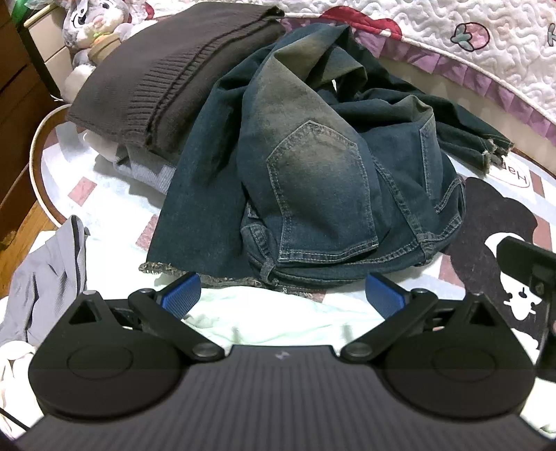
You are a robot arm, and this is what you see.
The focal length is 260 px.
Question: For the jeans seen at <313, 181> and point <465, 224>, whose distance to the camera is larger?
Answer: point <465, 224>

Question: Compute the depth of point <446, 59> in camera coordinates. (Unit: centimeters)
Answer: ~36.1 cm

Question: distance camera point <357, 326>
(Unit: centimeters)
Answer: ~26.4 cm

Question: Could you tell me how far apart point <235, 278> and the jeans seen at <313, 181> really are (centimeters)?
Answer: ~13.3 cm

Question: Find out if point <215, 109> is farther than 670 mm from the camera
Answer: no

